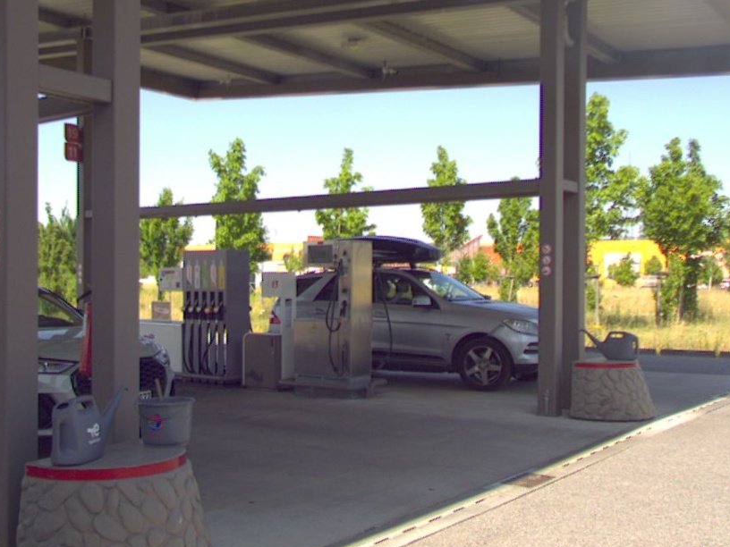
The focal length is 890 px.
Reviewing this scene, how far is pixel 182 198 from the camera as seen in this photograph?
3787 cm

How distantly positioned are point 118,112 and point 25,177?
0.73 meters

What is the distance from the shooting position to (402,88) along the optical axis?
17614 millimetres

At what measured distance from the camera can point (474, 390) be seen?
12.6 meters

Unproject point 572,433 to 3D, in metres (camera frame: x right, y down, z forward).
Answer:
(1.99, 1.51, 9.05)

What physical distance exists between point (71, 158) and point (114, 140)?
10271mm

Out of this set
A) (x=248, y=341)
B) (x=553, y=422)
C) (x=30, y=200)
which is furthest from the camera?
(x=248, y=341)

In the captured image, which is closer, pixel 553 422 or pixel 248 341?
pixel 553 422

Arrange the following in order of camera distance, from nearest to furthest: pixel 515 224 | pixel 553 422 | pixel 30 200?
1. pixel 30 200
2. pixel 553 422
3. pixel 515 224

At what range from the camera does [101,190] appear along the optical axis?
15.6 feet

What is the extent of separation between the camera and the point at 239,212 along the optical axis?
13.4 m

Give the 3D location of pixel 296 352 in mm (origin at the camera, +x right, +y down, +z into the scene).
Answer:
(-992, 1093, 12647)

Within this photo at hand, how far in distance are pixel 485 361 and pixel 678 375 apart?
12.9ft

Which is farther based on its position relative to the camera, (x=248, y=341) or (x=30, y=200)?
(x=248, y=341)

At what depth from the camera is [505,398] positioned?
11.8 m

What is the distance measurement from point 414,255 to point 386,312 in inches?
40.1

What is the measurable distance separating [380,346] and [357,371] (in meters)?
1.42

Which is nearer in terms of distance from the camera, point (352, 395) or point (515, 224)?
point (352, 395)

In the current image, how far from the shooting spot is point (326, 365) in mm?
11880

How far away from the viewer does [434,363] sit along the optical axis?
12.9 metres

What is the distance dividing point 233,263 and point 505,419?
4.95 meters

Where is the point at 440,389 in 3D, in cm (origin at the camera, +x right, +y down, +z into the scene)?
(103, 159, 1287)

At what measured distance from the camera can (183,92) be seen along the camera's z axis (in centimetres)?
2028
